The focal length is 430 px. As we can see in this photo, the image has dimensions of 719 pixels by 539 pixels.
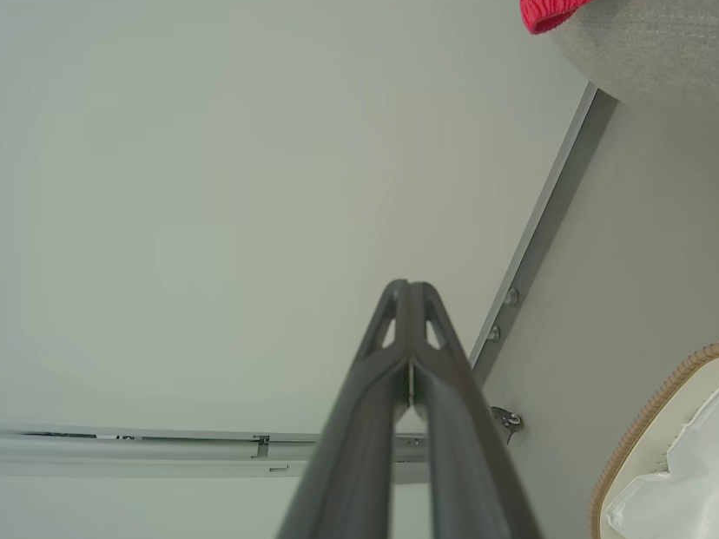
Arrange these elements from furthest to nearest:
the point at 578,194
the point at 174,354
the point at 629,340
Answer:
the point at 174,354
the point at 578,194
the point at 629,340

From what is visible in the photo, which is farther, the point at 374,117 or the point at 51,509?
the point at 51,509

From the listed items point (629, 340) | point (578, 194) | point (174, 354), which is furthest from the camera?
point (174, 354)

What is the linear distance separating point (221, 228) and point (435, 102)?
37.6 cm

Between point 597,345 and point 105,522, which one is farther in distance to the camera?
point 105,522

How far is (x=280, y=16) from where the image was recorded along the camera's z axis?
54.3cm

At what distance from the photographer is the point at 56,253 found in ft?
2.165

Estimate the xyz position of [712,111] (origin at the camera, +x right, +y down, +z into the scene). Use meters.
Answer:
(0.191, -0.086, 0.209)

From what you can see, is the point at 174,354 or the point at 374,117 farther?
the point at 174,354

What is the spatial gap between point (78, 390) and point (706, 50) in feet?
3.133

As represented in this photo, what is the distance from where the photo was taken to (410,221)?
697 mm

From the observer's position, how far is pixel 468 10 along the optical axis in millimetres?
543

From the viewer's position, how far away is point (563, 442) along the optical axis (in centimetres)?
66.4

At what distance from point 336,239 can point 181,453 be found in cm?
49.6

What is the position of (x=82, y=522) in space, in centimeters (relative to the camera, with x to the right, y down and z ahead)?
(-43.5, 40.0, 69.7)

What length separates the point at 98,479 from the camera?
2.443 ft

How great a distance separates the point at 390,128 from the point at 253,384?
1.790ft

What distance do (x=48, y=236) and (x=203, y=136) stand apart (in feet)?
0.903

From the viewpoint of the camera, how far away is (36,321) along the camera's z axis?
0.708m

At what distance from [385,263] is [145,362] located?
0.457m

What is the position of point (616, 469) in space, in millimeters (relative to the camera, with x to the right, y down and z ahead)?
(250, 196, 396)

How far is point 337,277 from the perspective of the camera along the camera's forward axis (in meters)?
0.744

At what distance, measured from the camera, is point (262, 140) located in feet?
2.034
